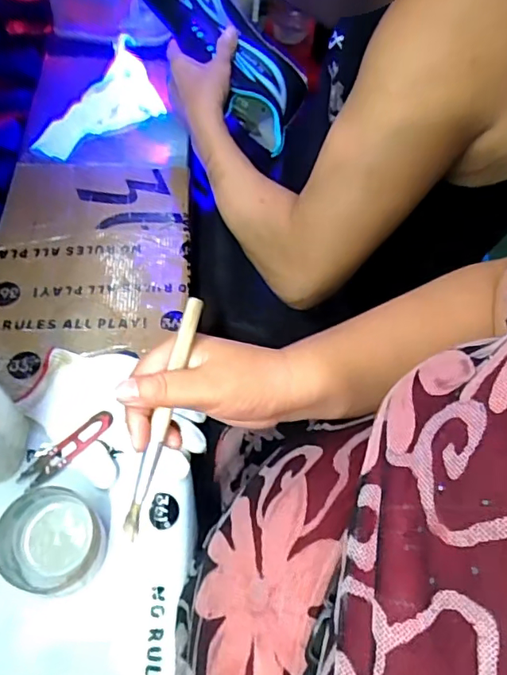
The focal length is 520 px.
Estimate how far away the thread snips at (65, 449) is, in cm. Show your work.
Opposite edges: (19, 482), (109, 412)
Real size parallel to the image plane: about 11.1 cm
Apparent size = sqrt((109 - 19)^2 + (482 - 412)^2) = 114 px
Distance = focal length * real size / apparent size = 520 * 11.1 / 114 = 50.6 cm
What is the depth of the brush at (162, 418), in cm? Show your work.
Opposite edges: (196, 298), (126, 535)
Real size parallel to the image plane: about 15.6 cm
Apparent size = sqrt((196 - 126)^2 + (535 - 298)^2) = 247 px
Distance = focal length * real size / apparent size = 520 * 15.6 / 247 = 32.8 cm
